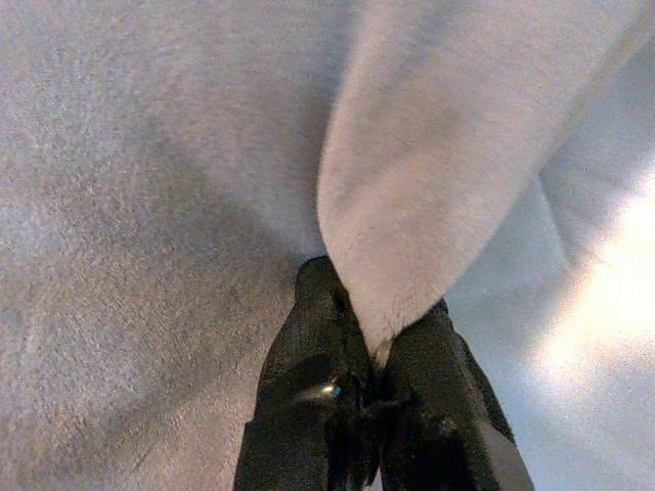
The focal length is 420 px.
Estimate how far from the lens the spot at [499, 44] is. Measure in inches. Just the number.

2.8

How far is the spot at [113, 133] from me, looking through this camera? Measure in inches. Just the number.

2.8

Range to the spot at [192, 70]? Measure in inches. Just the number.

2.8

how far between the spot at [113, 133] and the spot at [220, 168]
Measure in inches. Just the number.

0.7

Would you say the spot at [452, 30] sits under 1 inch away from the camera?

No.

